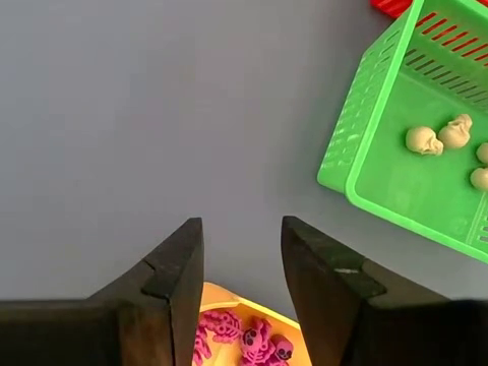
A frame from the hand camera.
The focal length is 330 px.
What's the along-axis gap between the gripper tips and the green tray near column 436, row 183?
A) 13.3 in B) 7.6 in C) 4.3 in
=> C
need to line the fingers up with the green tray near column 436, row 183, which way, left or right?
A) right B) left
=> A
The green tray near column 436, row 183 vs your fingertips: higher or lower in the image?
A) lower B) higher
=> B
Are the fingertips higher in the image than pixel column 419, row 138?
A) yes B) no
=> B
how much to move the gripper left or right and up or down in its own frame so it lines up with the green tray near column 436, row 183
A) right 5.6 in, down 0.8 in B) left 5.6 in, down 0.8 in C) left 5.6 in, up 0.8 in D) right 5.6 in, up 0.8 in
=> A
